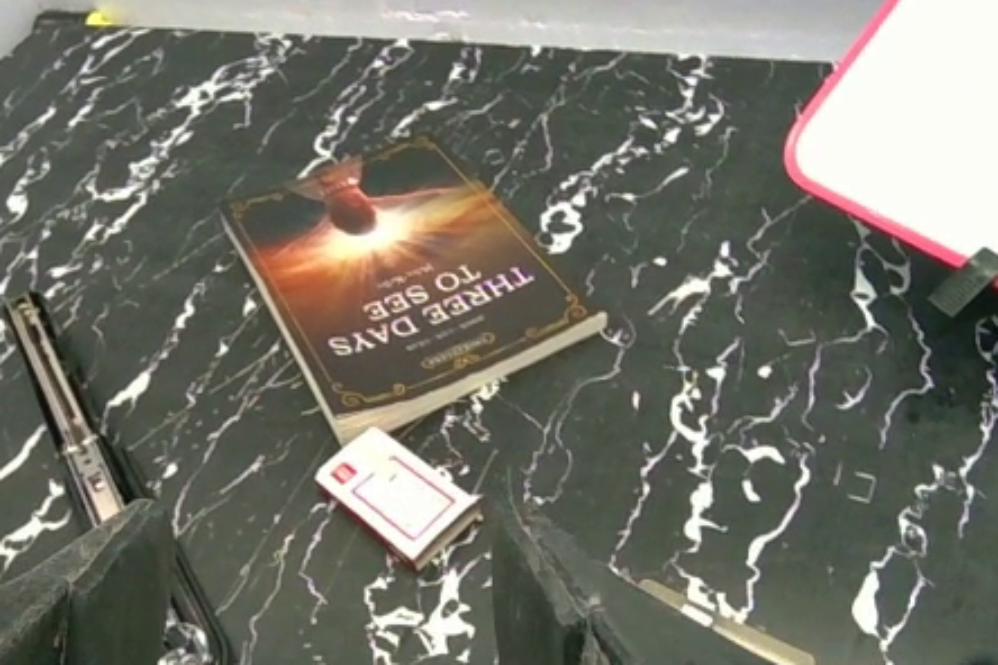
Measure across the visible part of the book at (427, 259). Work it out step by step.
Physical size ~ 14.5 cm
Endpoints: (281, 331), (513, 218)
Size in the image = sqrt((513 - 281)**2 + (331 - 218)**2) = 258 px
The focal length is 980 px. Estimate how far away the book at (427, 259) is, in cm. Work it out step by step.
Depth = focal length * physical size / size in the image = 980 * 14.5 / 258 = 55.1 cm
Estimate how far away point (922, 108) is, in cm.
43.2
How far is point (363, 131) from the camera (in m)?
0.651
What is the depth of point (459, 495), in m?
0.424
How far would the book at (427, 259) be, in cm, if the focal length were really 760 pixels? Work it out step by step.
Depth = focal length * physical size / size in the image = 760 * 14.5 / 258 = 42.7 cm
